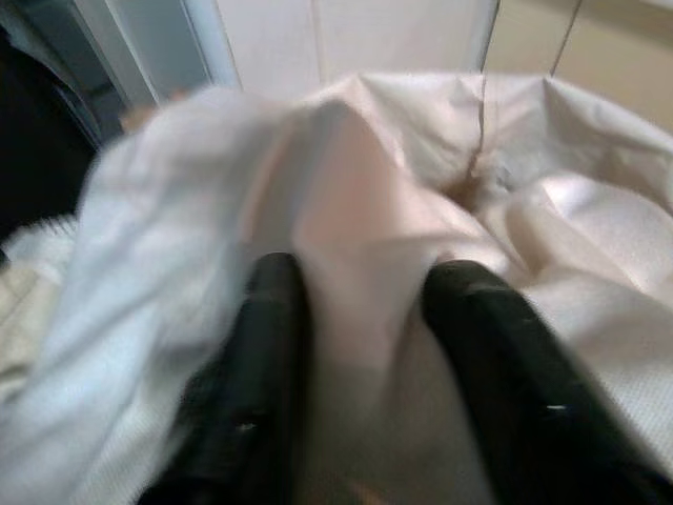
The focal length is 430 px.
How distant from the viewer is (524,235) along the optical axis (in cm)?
12.4

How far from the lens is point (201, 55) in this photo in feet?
0.718

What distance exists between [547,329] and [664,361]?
2.7 centimetres

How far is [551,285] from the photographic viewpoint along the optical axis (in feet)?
0.324

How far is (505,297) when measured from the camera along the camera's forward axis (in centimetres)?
7.3

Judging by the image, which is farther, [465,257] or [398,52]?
[398,52]

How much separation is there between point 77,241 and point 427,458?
0.131m

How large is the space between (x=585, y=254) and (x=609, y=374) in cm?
5.1

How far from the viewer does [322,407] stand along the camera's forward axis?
0.078 m

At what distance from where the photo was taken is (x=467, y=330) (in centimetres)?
7.4

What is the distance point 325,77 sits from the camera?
0.885ft

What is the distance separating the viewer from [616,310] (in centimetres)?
8.8

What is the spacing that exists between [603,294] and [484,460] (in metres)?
0.048

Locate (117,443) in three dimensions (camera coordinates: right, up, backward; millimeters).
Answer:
(-43, -39, -83)

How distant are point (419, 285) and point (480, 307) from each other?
2.0 cm

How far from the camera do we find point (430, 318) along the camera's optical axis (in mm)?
87

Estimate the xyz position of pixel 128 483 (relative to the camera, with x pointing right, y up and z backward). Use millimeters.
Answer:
(-38, -43, -77)

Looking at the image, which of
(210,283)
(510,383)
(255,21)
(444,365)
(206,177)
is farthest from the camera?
(255,21)

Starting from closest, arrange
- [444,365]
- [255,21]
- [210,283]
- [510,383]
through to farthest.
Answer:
[510,383] → [444,365] → [210,283] → [255,21]

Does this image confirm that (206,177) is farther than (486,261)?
Yes

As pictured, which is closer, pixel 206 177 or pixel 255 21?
pixel 206 177

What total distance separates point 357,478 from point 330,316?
0.029 meters

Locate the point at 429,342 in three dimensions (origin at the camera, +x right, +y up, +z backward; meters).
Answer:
(0.019, -0.020, -0.087)
